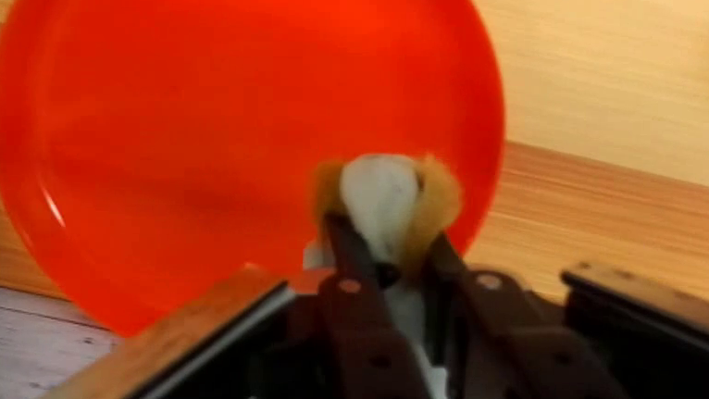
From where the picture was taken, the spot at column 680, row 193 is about 28 cm away.
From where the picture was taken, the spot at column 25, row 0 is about 22 cm away.
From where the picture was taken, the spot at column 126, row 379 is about 9 cm away.
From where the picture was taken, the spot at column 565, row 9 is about 25 cm away.
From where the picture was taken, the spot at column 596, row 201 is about 28 cm away.
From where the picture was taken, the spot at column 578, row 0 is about 25 cm away.
